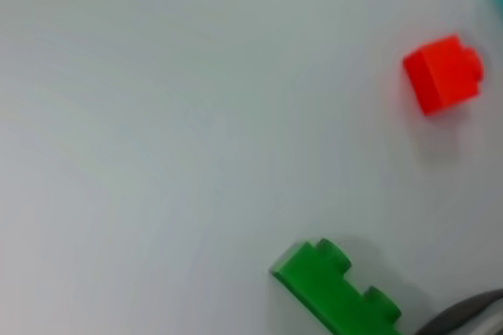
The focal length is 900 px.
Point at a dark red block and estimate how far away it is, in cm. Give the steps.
Pixel: (444, 69)
Opposite edges: (413, 86), (479, 59)
Size in pixels = √((479 − 413)² + (86 − 59)²) = 71 px
True size ≈ 1.7 cm
Distance = focal length × true size ÷ size in pixels = 900 × 1.7 ÷ 71 = 21.5 cm
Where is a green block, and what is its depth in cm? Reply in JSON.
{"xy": [362, 320], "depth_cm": 20.4}
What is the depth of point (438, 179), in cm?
22.1
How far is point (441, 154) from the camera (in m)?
0.22
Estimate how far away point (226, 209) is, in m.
0.21
